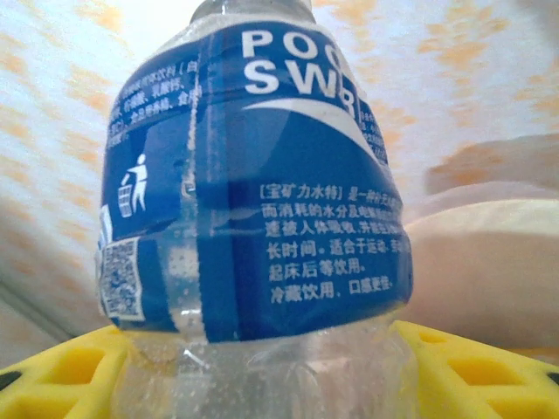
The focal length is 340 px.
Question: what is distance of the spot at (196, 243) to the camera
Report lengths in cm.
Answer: It's roughly 6cm from the lens.

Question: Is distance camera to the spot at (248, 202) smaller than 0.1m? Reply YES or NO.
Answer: YES

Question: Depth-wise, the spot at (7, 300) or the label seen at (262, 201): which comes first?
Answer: Closer: the label seen at (262, 201)

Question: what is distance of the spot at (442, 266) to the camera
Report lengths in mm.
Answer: Its depth is about 304mm.

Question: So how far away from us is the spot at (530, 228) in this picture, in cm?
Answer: Around 27cm.

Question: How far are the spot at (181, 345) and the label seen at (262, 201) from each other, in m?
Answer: About 0.03m apart.

